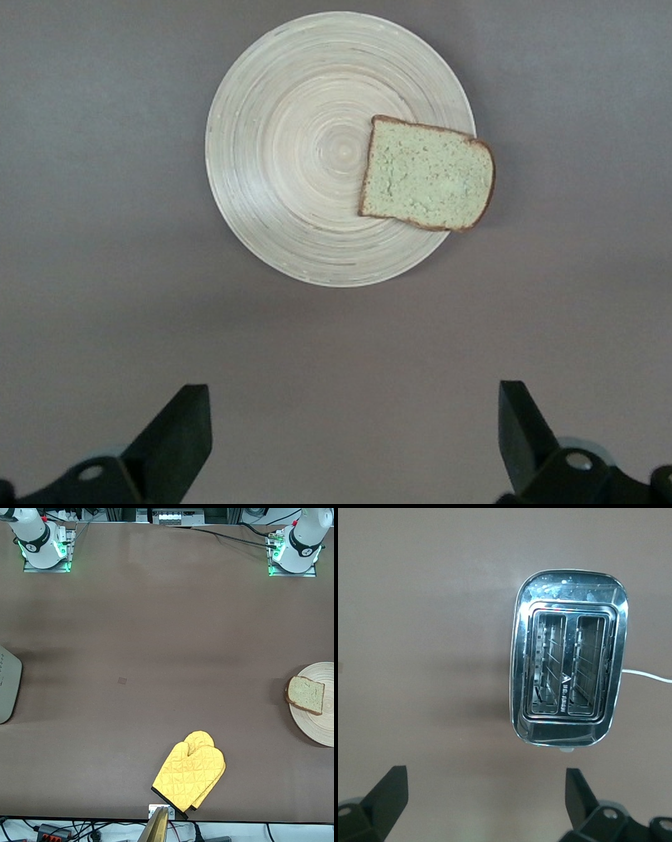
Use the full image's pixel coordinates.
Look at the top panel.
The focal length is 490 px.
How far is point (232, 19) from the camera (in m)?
0.56
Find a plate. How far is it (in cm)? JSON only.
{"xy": [290, 151], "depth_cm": 56.6}
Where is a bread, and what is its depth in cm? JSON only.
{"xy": [427, 174], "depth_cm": 52.8}
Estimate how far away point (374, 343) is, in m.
0.61
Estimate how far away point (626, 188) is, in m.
0.56
